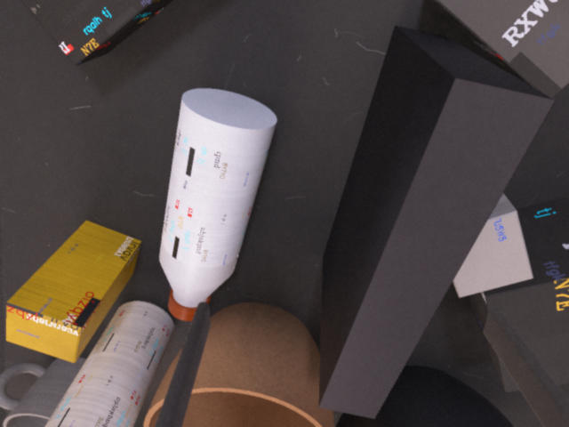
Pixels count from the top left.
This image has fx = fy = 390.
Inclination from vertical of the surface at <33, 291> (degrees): 0
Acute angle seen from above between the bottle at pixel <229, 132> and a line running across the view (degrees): 74
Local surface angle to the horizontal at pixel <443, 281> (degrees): 0
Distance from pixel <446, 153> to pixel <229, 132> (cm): 11.1
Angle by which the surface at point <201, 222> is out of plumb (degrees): 87
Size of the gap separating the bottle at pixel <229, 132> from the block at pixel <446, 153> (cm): 5.2
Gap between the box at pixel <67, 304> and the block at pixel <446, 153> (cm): 14.2
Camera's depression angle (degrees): 58
